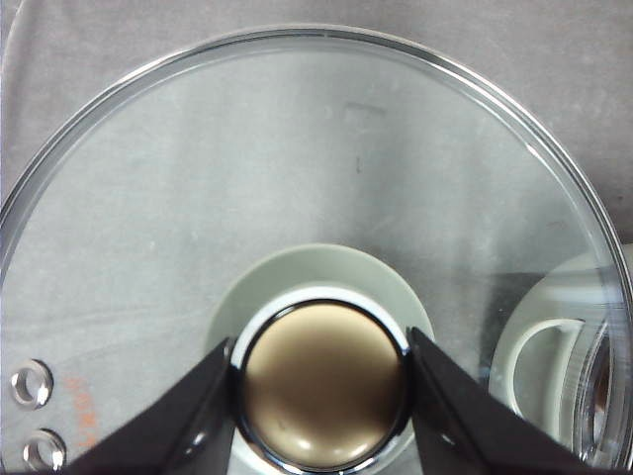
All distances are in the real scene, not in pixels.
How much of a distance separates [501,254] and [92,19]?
438 millimetres

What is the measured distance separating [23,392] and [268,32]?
0.363 metres

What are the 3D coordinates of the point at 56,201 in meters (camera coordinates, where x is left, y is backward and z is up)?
(0.239, -0.396, 0.031)

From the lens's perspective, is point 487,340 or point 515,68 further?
point 515,68

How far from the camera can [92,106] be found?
16.5cm

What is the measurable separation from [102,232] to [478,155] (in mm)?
342

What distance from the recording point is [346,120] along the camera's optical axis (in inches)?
16.39

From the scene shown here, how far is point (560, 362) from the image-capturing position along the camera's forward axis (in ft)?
0.857

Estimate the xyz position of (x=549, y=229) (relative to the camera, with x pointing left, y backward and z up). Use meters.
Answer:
(-0.187, -0.383, 0.006)

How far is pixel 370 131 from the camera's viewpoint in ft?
1.363

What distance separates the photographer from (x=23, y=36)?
0.421 meters

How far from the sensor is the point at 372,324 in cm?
10.1

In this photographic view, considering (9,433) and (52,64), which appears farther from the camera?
(52,64)

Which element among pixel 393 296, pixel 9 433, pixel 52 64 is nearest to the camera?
pixel 393 296

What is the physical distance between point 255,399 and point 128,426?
0.027 m

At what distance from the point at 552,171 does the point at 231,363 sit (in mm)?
145

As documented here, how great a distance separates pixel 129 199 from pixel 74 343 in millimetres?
129

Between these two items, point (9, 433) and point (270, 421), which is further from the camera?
point (9, 433)

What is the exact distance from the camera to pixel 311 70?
42.1 cm

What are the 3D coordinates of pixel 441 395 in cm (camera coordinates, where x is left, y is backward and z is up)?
(-2.2, -8.8, -3.1)

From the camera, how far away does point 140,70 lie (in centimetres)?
16.8

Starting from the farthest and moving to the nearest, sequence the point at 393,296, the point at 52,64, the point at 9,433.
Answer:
the point at 52,64 > the point at 9,433 > the point at 393,296

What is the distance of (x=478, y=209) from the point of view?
15.96 inches
